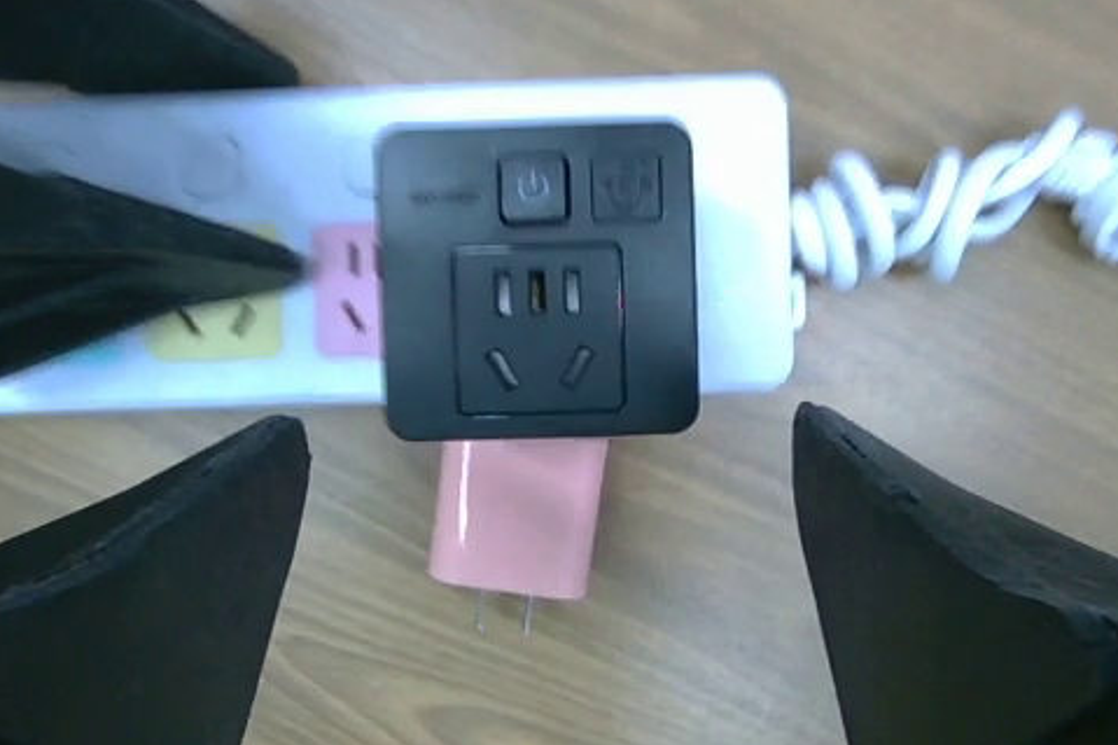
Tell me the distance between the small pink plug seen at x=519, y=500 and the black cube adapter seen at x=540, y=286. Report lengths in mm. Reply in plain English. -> In the real scene, the small pink plug seen at x=519, y=500 and the black cube adapter seen at x=540, y=286 are separated by 81 mm, point to point.
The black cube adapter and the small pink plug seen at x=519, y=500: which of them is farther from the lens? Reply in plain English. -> In this photo, of the black cube adapter and the small pink plug seen at x=519, y=500, the more distant one is the small pink plug.
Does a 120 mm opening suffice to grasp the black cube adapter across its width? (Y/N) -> Y.
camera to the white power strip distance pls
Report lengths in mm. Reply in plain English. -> The white power strip lies at roughly 230 mm from the camera.
